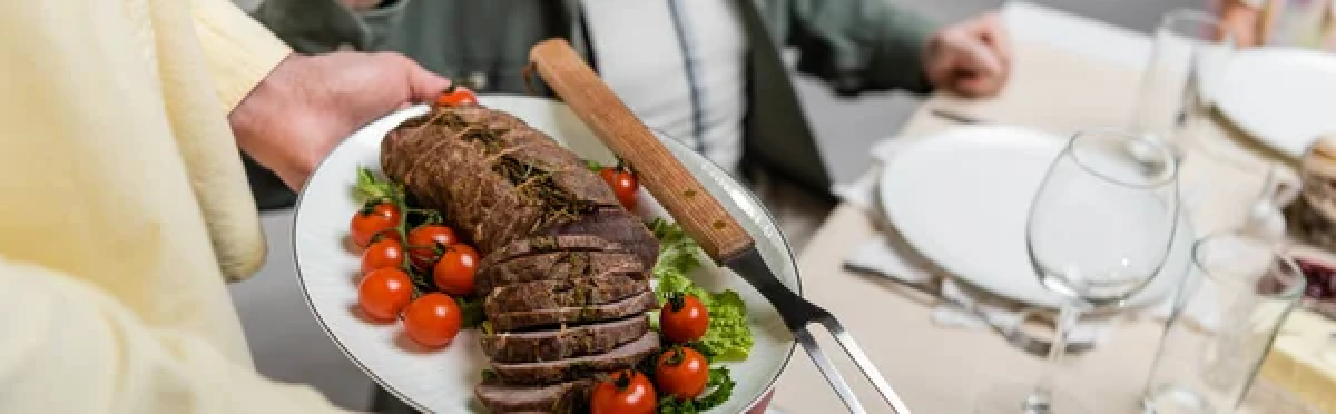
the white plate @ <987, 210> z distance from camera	5.4 feet.
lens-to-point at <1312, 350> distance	4.8 feet.
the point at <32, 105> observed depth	3.9 feet.
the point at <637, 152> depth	4.8 feet.
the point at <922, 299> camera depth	5.1 feet.
